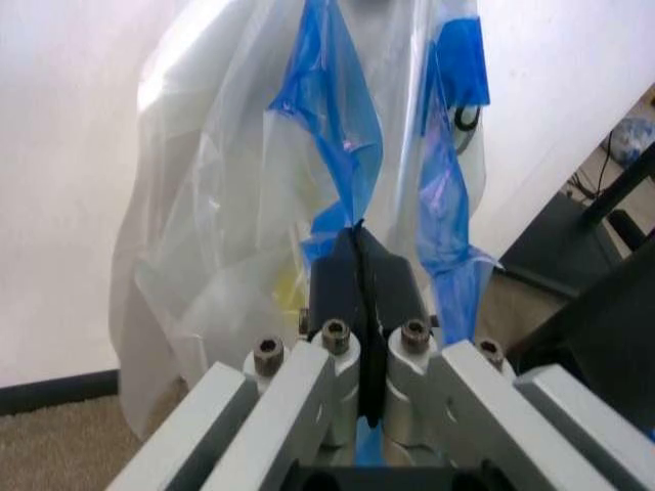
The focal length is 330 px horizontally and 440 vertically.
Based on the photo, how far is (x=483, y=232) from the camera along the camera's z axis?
59.5 cm

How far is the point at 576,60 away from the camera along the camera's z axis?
39.9cm

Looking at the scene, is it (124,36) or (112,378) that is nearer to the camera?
(124,36)

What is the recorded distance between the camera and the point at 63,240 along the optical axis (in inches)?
12.32

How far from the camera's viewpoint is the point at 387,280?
110 millimetres

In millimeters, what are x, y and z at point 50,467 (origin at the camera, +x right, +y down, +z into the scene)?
(-370, 222, 440)

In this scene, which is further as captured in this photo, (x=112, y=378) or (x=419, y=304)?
(x=112, y=378)

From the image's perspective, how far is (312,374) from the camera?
0.073m

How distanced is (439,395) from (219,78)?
0.609 ft

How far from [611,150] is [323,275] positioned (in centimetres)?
255.7

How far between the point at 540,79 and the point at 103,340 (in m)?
0.596

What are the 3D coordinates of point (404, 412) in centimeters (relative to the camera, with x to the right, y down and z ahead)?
(2.1, 3.3, 8.8)

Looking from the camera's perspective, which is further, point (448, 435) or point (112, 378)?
point (112, 378)

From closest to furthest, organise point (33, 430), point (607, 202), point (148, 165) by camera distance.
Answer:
point (148, 165) < point (33, 430) < point (607, 202)

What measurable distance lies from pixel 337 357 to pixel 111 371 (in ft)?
1.670

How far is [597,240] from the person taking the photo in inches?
49.97

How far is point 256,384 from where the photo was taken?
0.264ft

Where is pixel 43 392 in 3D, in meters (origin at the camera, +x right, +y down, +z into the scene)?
(-0.383, 0.147, 0.443)

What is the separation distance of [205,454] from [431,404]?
5.2 cm

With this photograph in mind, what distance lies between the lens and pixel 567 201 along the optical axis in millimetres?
1340

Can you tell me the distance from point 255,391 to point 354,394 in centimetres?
2.6

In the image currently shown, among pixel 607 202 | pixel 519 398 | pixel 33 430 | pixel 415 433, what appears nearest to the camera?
pixel 519 398

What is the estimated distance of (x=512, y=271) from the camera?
1002 mm
